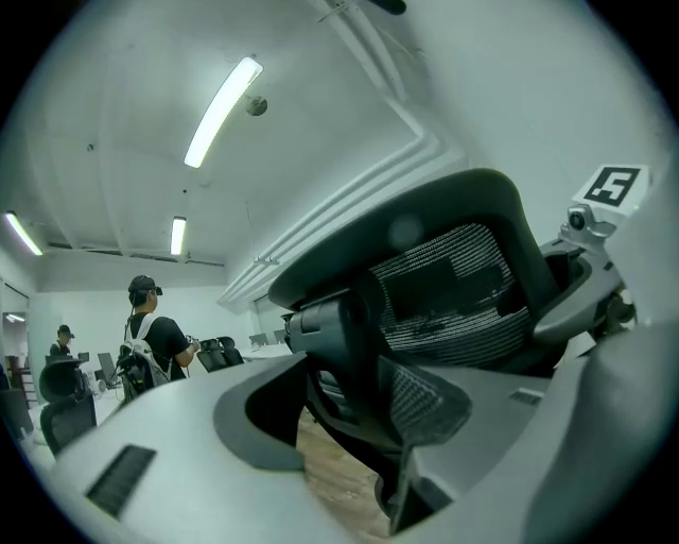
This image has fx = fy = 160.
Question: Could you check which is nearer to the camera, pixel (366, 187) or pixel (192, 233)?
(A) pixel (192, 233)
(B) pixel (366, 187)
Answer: (B) pixel (366, 187)

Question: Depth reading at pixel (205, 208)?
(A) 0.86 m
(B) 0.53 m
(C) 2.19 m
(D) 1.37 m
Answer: (C) 2.19 m

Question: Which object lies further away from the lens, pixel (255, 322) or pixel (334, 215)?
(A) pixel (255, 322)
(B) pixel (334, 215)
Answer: (A) pixel (255, 322)

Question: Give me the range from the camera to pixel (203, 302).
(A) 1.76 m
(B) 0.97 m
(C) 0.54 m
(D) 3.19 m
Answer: (D) 3.19 m

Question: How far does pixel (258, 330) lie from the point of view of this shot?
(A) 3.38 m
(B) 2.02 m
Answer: (A) 3.38 m

